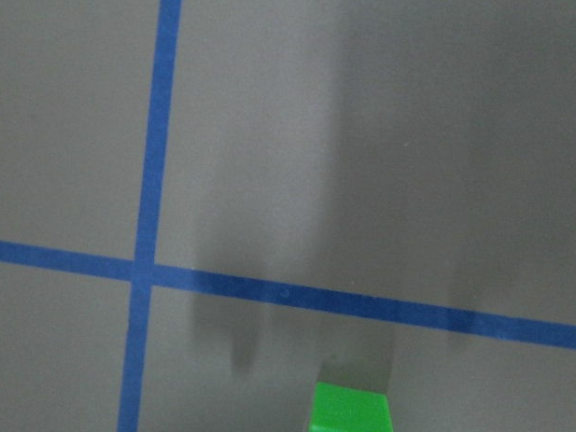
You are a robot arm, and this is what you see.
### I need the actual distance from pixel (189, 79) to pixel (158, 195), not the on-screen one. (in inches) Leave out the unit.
2.2

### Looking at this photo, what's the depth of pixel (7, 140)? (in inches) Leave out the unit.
8.3

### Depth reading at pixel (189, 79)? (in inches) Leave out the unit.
7.8

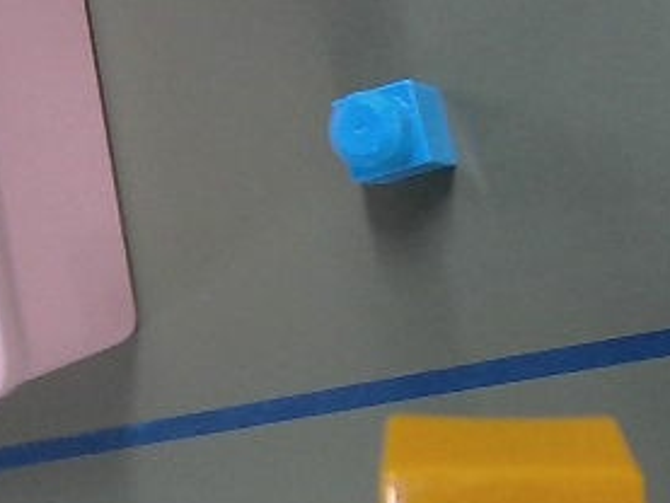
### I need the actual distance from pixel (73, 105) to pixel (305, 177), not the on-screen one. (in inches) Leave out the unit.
3.9

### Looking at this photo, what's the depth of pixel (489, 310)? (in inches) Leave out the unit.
17.0

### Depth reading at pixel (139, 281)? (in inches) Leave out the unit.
19.1

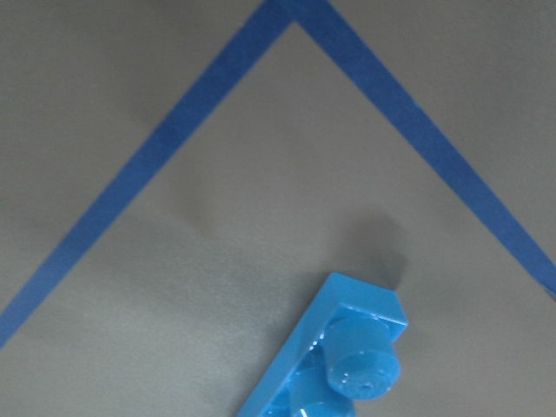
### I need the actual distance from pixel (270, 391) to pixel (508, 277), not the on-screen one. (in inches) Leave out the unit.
4.7

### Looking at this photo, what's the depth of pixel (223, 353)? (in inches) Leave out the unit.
7.8

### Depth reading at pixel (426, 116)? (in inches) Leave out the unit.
5.3

